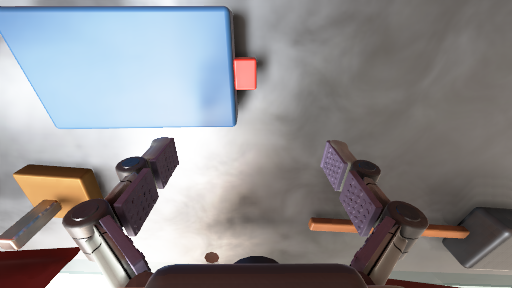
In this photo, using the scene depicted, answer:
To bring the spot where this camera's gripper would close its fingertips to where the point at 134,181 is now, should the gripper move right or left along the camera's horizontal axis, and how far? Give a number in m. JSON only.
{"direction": "left", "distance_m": 0.055}

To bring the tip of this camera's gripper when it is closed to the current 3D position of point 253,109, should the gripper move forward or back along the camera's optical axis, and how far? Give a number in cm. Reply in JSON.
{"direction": "forward", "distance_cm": 5.5}

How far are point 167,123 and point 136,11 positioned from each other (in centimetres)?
8.1

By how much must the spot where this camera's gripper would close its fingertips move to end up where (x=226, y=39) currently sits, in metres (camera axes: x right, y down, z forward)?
(-0.017, -0.080, -0.003)

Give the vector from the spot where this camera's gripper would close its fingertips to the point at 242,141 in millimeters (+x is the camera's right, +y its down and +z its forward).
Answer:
(-11, -8, 73)

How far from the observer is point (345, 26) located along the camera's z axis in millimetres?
160

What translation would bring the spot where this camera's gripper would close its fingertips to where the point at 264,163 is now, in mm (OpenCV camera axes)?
(14, 18, 89)

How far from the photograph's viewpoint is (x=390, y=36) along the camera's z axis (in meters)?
0.164

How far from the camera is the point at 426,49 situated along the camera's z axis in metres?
0.170

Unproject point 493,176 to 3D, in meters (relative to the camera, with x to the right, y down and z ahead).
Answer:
(0.308, 0.042, 0.249)

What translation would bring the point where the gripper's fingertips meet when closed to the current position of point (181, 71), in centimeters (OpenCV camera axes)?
(-5.3, -6.1, 0.7)

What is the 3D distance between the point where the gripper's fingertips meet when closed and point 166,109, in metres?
0.083

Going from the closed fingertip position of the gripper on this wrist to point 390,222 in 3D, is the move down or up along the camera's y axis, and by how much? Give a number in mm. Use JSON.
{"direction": "down", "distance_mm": 26}

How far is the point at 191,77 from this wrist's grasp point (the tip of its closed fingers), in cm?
7.4

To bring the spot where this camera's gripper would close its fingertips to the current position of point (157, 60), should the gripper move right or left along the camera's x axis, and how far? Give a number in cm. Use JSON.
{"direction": "left", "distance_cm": 6.9}

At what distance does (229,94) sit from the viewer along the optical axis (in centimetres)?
15.7

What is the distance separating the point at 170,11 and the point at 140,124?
9.3 cm

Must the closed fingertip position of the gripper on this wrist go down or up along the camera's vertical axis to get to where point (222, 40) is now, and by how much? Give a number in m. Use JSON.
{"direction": "up", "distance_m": 0.079}

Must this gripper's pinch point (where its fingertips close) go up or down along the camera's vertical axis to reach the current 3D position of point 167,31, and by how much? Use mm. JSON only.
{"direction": "up", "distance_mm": 84}

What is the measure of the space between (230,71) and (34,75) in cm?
14.8
